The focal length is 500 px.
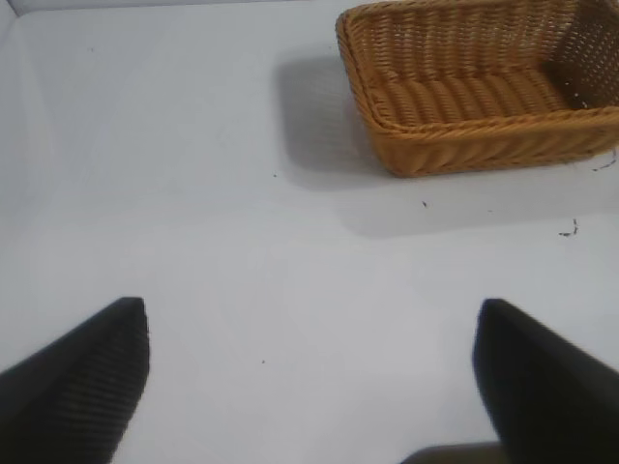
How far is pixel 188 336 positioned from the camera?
350mm

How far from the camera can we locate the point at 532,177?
0.437 metres

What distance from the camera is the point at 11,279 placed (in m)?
0.381

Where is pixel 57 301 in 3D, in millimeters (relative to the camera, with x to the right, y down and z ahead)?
(-189, 60, 369)

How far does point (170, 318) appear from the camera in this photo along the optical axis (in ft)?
1.175

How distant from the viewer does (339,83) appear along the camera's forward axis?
51.6 cm

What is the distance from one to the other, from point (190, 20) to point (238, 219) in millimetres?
300

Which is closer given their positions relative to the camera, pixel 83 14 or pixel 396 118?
pixel 396 118

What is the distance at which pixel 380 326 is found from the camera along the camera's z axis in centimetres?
35.3

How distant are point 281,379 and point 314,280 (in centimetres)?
7.7

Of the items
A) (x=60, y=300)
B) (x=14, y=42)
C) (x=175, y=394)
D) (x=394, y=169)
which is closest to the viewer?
(x=175, y=394)

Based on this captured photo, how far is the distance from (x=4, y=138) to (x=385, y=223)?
14.23 inches

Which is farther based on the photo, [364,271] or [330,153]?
[330,153]

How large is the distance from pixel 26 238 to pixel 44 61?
0.779ft

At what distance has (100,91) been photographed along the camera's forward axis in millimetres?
508

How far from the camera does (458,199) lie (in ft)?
1.381

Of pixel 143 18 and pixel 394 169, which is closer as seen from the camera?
pixel 394 169

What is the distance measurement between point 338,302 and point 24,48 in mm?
458

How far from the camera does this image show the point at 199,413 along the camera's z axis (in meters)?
0.319

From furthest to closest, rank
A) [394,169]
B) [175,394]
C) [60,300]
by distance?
1. [394,169]
2. [60,300]
3. [175,394]

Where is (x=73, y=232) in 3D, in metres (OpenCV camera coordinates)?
(-0.195, 0.011, 0.405)

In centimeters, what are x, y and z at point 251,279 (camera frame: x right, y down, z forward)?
(-4.8, 4.6, 37.6)

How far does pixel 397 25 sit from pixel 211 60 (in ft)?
0.660
